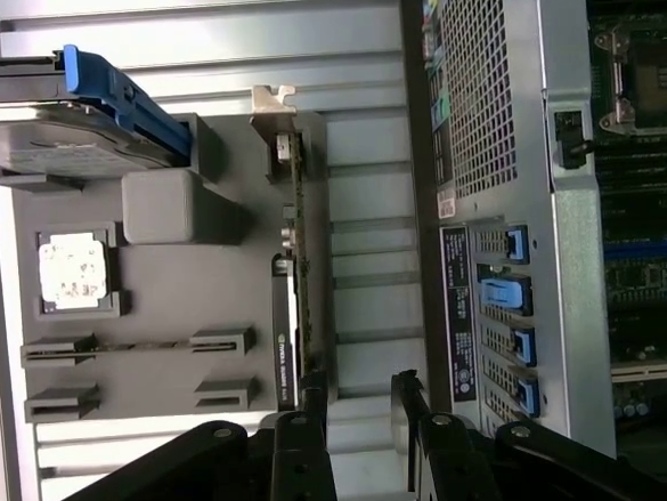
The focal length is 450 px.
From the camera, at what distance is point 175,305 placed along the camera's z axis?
1.034 ft

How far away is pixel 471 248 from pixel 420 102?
104 millimetres

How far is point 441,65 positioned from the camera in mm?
271

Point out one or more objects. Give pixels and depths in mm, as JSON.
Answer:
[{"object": "grey tray", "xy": [156, 301], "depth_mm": 315}, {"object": "gpu", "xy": [289, 301], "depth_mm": 240}]

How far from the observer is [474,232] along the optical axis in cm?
29.5

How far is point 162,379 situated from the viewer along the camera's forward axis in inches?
12.43

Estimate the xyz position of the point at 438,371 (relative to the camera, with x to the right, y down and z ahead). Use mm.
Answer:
(72, 83, 307)

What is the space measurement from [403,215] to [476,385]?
0.419 feet

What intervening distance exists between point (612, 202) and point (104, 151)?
1.033 feet

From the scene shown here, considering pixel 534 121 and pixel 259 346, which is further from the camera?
pixel 259 346

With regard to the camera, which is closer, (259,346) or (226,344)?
(226,344)

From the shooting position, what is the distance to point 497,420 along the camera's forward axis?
0.28 m

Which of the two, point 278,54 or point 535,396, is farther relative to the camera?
point 278,54

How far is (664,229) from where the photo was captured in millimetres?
303

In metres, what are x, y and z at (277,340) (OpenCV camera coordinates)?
(-0.030, 0.049, 0.242)

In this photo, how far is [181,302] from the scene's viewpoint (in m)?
0.32

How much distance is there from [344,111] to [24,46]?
233 millimetres

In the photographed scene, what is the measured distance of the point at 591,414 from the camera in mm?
153
